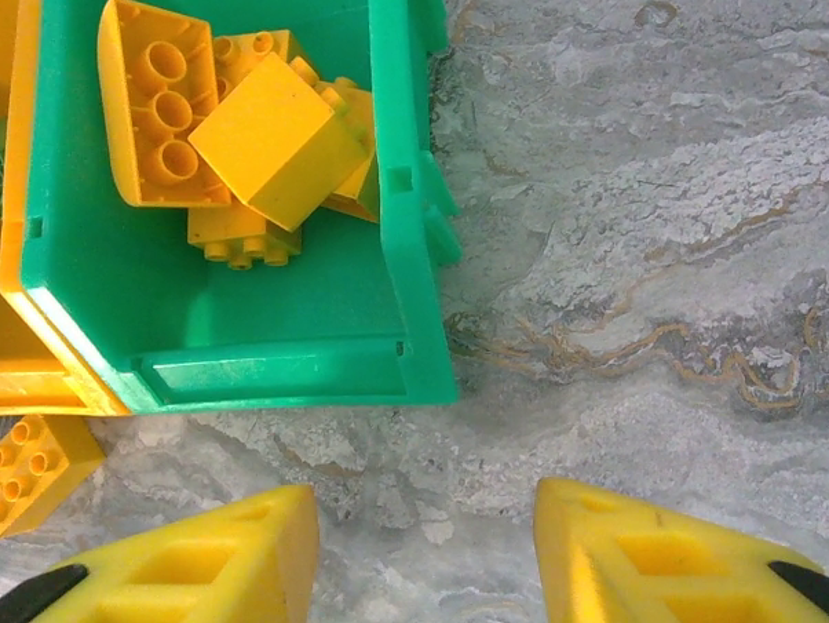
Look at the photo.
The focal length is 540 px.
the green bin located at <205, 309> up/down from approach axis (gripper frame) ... down by 26 mm
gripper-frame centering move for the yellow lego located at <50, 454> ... left by 152 mm; down by 76 mm
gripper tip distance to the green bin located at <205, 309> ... 163 mm
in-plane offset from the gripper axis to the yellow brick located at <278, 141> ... left by 43 mm; up by 48 mm
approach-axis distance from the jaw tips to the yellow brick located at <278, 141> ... 95 mm
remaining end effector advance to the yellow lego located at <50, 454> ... 102 mm
